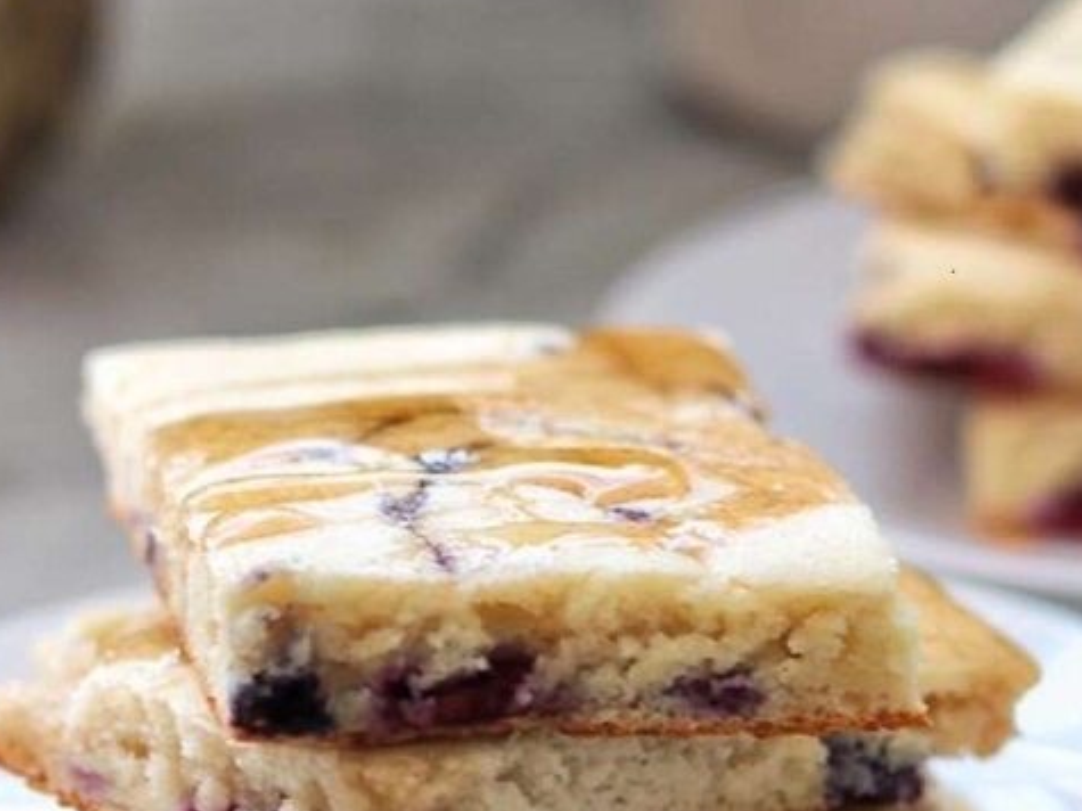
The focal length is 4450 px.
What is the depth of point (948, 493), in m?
0.56
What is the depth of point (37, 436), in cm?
58.9
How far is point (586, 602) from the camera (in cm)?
38.9
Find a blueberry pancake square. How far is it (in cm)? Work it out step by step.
Location: (497, 538)
Edges: (108, 470), (900, 607)
Apparent size = √((900 - 108)² + (607 - 470)²) = 804 px
True size ≈ 7.2 cm
Distance = focal length · true size / apparent size = 4450 · 7.2 / 804 = 39.9 cm
